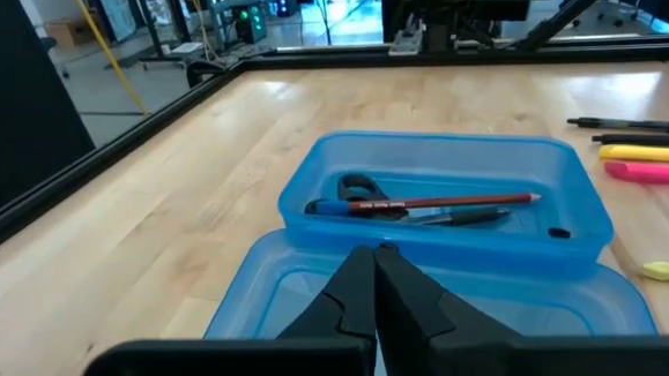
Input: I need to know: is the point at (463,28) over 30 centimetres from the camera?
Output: yes
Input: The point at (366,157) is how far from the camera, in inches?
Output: ~14.7 inches
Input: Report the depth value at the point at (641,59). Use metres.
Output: ~0.571 metres
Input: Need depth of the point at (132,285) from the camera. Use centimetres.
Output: ~27.8 centimetres
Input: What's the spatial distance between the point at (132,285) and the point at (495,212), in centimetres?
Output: ~28.6 centimetres
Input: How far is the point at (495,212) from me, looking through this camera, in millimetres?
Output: ~298 millimetres
